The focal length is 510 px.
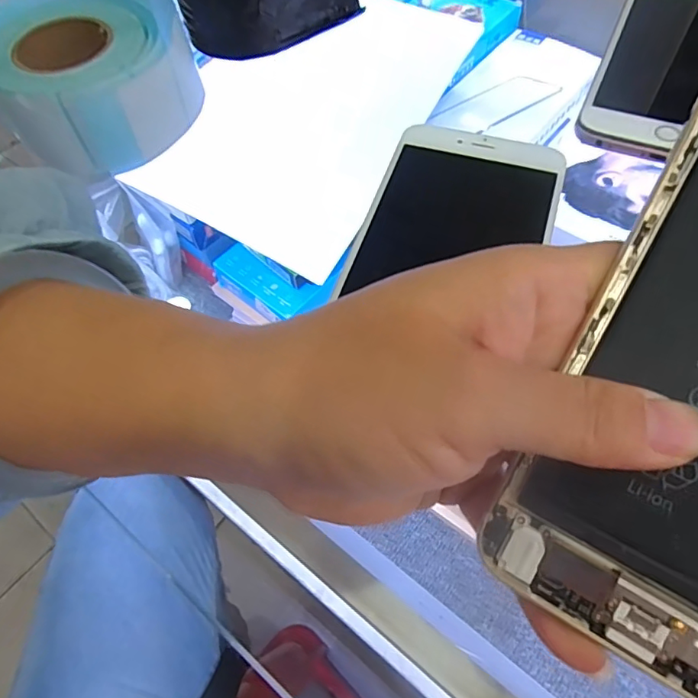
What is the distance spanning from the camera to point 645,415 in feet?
0.350

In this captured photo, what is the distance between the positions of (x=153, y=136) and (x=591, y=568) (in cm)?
24.7

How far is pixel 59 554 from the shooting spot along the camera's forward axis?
47.6 centimetres

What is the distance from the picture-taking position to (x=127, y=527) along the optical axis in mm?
468

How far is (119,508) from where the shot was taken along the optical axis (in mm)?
475

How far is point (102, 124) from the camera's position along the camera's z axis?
0.226 metres

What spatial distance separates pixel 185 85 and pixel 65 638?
450 millimetres

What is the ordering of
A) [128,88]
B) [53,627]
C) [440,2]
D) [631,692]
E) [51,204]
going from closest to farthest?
[51,204] → [128,88] → [631,692] → [53,627] → [440,2]

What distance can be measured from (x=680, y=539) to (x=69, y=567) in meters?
0.505

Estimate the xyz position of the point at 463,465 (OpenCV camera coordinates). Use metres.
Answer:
(0.023, 0.023, 0.101)

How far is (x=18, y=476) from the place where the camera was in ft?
0.469

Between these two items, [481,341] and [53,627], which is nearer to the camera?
[481,341]

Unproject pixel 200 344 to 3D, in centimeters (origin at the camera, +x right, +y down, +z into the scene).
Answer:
(-3.5, -0.1, 12.2)

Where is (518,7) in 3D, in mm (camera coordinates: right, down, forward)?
(177, -354, 537)

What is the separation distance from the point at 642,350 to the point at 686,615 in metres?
0.058

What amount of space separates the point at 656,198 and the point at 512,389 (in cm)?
6.2

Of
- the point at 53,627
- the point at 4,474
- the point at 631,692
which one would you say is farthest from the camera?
the point at 53,627

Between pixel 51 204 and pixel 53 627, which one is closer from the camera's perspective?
pixel 51 204

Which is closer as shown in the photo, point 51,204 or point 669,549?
point 669,549

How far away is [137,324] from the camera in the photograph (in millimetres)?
129

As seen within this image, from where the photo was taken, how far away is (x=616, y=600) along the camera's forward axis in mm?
114

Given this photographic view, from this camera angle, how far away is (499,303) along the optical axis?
0.113 metres

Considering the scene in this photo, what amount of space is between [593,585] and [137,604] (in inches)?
17.42
